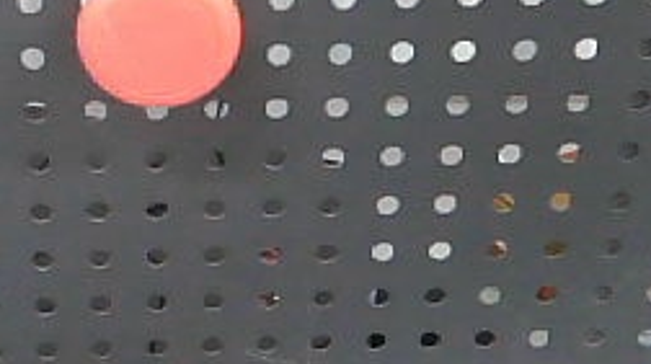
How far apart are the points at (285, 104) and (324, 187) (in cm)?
2.9
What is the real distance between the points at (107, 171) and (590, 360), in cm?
15.7
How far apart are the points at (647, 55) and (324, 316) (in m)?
0.114
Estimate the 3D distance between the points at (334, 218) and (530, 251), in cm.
5.8
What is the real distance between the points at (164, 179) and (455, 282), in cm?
9.0
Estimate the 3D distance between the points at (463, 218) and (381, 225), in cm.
2.3
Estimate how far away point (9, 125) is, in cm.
33.4
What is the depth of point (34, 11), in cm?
32.0
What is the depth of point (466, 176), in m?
0.344
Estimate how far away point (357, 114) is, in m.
0.334
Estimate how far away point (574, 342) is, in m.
0.373
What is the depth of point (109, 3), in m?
0.295
